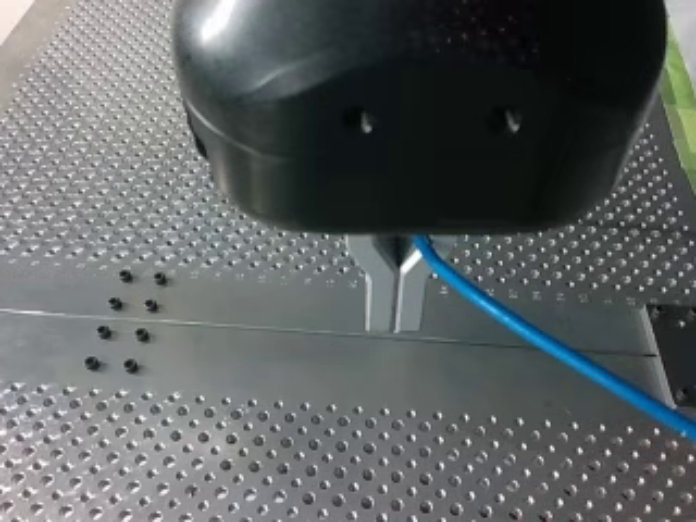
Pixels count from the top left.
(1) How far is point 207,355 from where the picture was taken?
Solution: The depth is 0.522 m.
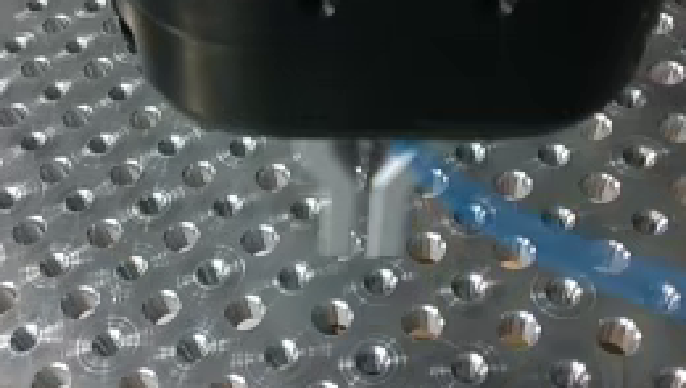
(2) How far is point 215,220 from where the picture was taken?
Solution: The depth is 0.199 m.
